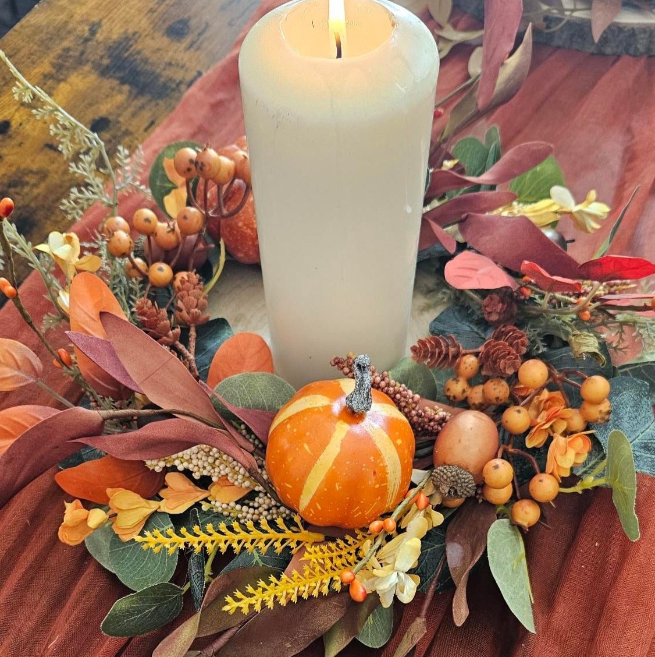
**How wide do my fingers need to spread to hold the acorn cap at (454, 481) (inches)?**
0.8 inches

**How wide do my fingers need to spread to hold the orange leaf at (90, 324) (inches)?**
1.0 inches

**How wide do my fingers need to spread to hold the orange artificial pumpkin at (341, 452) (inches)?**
2.4 inches

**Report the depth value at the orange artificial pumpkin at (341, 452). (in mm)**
452 millimetres

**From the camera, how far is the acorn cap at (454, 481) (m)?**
0.475 metres

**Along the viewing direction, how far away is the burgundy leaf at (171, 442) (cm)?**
47.4 centimetres

